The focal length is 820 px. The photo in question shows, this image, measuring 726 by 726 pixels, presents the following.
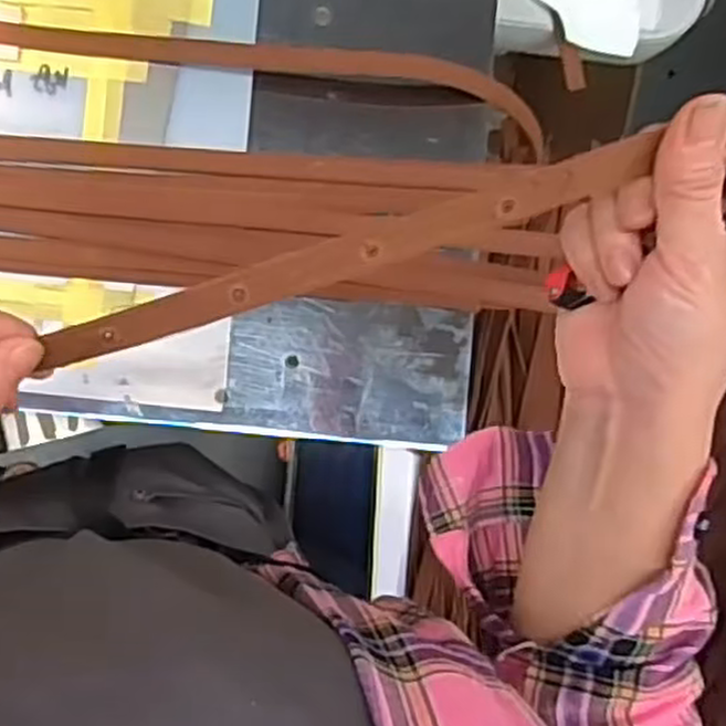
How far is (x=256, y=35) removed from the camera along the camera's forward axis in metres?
0.58

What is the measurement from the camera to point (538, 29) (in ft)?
2.60

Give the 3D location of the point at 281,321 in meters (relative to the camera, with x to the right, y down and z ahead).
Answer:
(-0.062, -0.026, 0.564)

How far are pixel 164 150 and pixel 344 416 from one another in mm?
219

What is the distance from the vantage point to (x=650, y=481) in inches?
13.40

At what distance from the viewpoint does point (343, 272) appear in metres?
0.30

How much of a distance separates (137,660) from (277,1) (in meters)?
0.48

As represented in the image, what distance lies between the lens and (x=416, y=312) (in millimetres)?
590

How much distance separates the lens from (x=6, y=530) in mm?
452

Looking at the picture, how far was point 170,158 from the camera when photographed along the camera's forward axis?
0.56 metres

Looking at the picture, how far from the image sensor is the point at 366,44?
0.60 m

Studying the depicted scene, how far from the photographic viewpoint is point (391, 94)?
23.73 inches

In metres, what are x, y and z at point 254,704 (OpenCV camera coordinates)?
(-0.034, 0.103, 0.236)

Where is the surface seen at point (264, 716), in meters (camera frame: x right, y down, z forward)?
(-0.031, 0.105, 0.233)
